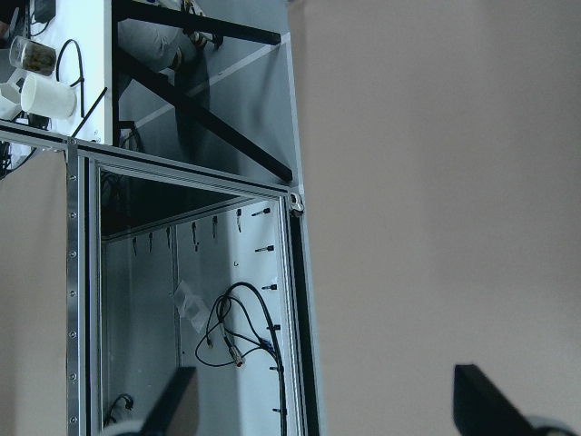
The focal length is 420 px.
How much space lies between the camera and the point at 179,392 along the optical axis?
0.12 meters

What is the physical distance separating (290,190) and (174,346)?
0.63 meters

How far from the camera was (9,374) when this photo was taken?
0.87m

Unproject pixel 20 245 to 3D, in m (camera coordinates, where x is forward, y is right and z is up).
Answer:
(0.871, -0.560, -0.052)

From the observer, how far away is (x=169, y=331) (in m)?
1.36

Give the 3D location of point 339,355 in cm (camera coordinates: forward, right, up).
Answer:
(42.1, 4.9, -13.5)

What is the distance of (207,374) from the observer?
1.25 m

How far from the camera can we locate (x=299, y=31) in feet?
1.53

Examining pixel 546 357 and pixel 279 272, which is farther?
pixel 279 272

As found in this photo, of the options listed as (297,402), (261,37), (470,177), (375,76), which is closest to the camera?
(470,177)

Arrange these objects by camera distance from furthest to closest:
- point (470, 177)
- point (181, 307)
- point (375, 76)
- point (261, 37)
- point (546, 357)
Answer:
1. point (181, 307)
2. point (261, 37)
3. point (375, 76)
4. point (470, 177)
5. point (546, 357)

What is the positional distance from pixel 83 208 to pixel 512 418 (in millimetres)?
791

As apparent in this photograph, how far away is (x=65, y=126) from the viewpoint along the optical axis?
892 mm

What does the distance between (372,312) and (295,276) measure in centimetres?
74.0

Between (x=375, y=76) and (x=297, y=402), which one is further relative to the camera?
(x=297, y=402)

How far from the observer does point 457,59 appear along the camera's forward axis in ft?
1.19

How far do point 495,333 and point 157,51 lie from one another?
1.19m

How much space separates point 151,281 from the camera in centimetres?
145.5

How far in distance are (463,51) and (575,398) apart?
28.5 cm

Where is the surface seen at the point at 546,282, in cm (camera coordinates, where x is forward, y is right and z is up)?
(31.8, 19.3, -4.7)

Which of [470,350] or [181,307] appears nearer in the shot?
[470,350]

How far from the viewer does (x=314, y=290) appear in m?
0.44

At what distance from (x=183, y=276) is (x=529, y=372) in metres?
1.16
